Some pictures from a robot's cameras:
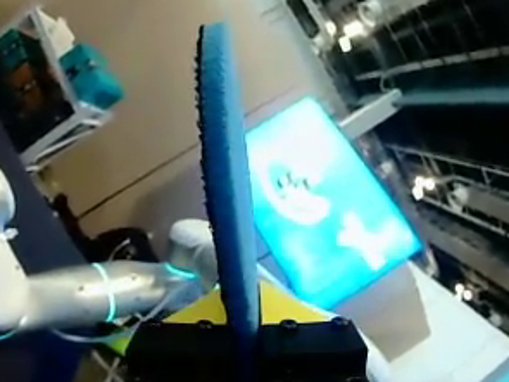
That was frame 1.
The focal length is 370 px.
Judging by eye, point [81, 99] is 1.73m from the camera.
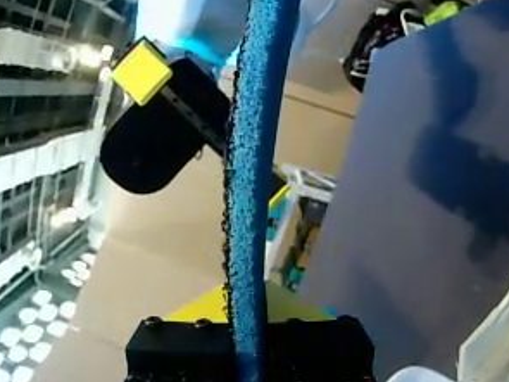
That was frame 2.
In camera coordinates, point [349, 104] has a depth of 2.33m.
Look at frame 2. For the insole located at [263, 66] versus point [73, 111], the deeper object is point [73, 111].
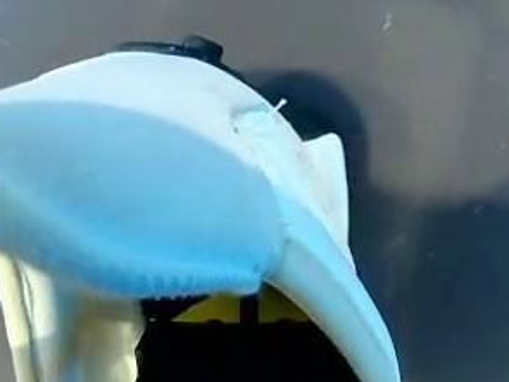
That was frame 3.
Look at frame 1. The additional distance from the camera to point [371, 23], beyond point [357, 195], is 3.59m.
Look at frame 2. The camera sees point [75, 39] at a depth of 5.93m.
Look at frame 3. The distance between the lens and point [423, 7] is 0.12m.
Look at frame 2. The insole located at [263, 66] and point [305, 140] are 2.45m apart.
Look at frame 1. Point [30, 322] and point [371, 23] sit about 6.14m from each other.
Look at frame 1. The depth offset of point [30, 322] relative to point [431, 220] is -6.53m.
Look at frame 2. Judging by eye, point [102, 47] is 6.83m from the camera.
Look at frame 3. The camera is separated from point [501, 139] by 0.12m.
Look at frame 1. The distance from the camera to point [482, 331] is 2.37m.
